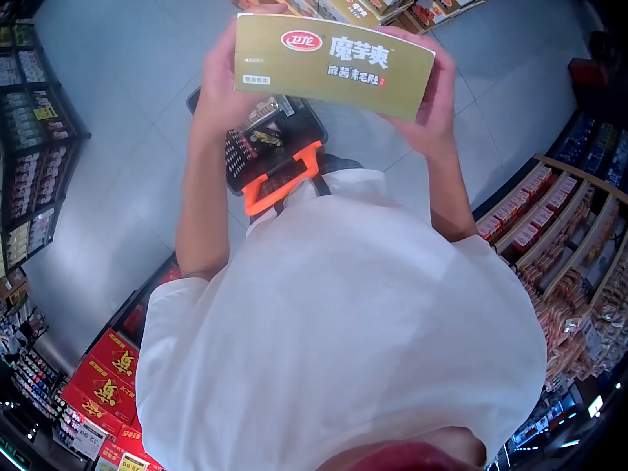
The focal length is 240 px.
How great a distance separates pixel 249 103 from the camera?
19.7cm

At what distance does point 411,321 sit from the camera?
188mm

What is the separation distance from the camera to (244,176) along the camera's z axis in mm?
903

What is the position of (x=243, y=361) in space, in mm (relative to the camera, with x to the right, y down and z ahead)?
(-58, 110, 183)

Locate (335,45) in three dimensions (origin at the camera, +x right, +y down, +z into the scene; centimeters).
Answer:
(1.8, -12.0, 11.9)

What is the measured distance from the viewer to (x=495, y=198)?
59.76 inches

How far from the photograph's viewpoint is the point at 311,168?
0.60m

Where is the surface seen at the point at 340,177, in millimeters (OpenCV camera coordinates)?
(60, -128, 523)

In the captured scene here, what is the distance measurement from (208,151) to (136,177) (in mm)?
1508

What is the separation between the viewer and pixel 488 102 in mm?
1173

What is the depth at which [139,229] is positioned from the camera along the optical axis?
1437mm

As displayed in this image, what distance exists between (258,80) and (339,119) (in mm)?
1222

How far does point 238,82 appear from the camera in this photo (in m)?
0.14

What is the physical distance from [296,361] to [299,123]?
117.3cm

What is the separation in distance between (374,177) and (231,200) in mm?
477

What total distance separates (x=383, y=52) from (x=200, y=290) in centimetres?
31.4

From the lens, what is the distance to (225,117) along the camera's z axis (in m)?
0.21
